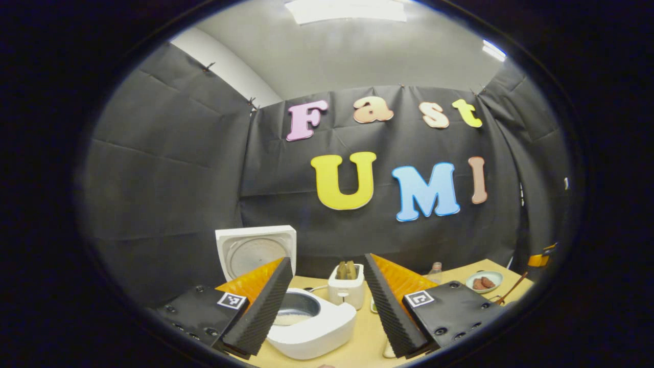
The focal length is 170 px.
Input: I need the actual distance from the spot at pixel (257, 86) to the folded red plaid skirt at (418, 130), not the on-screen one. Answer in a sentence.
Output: I don't see a folded red plaid skirt.
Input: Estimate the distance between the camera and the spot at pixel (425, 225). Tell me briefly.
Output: 714 millimetres, roughly.
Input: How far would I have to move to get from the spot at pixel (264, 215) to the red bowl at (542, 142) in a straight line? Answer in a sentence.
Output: I can't spot any red bowl.
